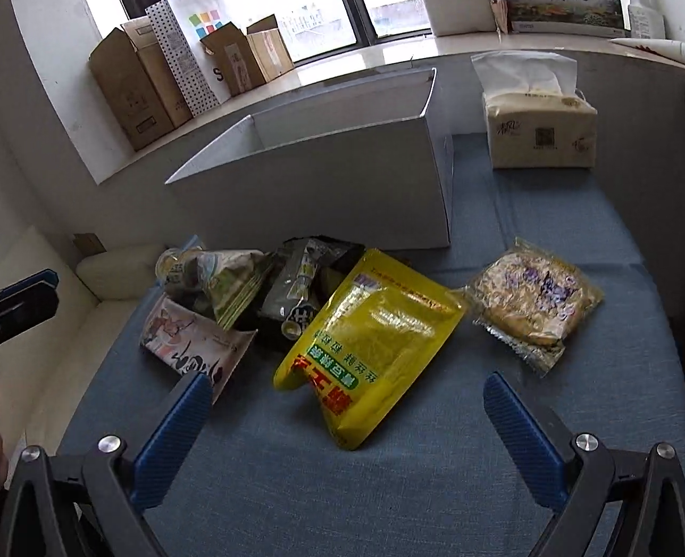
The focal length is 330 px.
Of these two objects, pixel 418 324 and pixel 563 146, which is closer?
pixel 418 324

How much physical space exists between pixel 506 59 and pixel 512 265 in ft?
0.863

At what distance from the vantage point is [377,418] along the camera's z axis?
0.591ft

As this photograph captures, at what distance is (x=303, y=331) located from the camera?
0.233 metres

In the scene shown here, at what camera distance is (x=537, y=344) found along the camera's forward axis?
0.170 metres

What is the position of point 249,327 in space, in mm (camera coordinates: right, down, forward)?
(-76, 40, 258)

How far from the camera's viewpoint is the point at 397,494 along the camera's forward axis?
151 mm

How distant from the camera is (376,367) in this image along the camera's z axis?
0.634 ft

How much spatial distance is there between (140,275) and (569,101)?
1056mm

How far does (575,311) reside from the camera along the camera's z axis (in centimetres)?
17.1

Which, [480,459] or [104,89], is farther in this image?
[104,89]

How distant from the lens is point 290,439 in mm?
197

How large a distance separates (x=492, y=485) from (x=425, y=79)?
41.2 centimetres

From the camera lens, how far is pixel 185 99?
769 millimetres

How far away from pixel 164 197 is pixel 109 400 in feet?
1.923

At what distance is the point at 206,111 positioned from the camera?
783 mm

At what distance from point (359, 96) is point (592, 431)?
0.431 meters

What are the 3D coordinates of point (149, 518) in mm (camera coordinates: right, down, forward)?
(-148, 184, 167)

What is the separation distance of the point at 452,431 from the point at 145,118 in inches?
41.03

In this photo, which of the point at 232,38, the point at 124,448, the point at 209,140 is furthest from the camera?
the point at 232,38

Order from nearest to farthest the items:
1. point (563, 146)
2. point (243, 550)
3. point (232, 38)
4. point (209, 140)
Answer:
point (243, 550) → point (563, 146) → point (209, 140) → point (232, 38)

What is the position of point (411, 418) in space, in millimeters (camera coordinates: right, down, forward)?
(42, 85, 183)

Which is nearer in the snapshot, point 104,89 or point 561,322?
point 561,322
